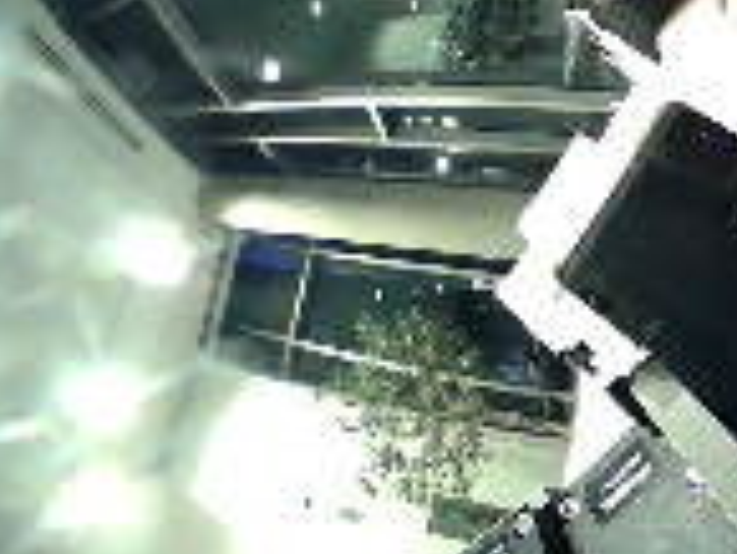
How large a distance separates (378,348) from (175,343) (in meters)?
2.615

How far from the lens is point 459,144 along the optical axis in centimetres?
276.1

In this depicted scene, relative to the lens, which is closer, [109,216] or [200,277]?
[109,216]

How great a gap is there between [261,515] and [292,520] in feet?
1.091

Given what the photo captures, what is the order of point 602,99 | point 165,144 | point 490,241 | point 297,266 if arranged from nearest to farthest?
point 602,99
point 490,241
point 165,144
point 297,266

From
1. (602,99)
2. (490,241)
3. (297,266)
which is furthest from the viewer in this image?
(297,266)

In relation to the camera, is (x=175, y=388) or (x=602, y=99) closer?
(x=602, y=99)

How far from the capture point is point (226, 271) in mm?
4648

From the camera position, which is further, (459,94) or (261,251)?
(261,251)

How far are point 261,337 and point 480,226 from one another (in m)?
2.872

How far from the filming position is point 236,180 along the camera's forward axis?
3.967 meters

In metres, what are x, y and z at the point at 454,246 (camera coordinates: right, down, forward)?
(0.694, -0.241, 3.049)

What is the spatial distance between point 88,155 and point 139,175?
0.581m

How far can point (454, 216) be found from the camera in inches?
119.29

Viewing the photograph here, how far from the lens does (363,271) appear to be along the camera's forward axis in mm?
4439

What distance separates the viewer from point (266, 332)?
4.454 metres

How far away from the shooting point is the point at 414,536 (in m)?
2.932

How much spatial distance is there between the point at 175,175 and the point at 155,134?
0.483 m

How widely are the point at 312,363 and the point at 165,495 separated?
224.8 centimetres

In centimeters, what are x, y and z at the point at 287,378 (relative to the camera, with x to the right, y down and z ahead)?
(-88.9, 109.9, 414.4)

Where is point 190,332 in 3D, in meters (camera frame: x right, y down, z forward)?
(-2.045, 0.664, 4.299)

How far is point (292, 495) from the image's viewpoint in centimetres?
337.9

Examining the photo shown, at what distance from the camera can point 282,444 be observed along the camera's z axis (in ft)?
11.915
